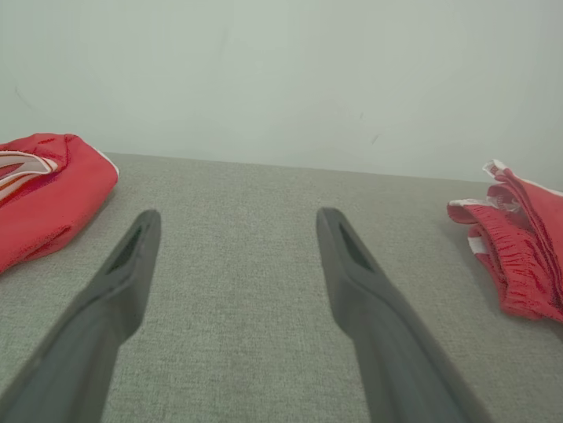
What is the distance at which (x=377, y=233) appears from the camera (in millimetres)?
364

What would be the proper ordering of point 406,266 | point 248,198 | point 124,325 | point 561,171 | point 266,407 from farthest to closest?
point 561,171 > point 248,198 > point 406,266 > point 266,407 > point 124,325

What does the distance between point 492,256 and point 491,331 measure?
74 mm

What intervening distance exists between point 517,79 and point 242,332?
0.66 m

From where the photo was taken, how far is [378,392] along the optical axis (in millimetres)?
75

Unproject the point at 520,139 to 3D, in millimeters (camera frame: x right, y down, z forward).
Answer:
(418, -126, 713)

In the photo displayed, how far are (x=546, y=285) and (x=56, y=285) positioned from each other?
34.6 centimetres

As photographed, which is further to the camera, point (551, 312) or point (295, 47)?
point (295, 47)

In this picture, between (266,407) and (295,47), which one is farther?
(295,47)

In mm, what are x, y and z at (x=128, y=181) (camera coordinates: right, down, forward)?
(-165, -33, 398)

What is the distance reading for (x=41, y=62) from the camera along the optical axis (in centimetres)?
56.3

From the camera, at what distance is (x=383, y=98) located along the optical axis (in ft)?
2.15

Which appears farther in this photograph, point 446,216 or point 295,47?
point 295,47

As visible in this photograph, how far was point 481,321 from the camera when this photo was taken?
286mm

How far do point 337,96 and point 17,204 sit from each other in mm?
505

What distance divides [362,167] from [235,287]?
0.48 meters

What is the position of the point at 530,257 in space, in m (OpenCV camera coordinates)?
(0.179, 0.033, 0.295)

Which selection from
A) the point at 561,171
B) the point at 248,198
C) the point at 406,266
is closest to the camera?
the point at 406,266

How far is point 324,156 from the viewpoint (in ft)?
2.26

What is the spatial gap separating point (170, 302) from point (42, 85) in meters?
0.53

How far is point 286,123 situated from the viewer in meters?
0.66

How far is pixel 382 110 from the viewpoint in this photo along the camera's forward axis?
663 millimetres

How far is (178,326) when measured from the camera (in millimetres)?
240
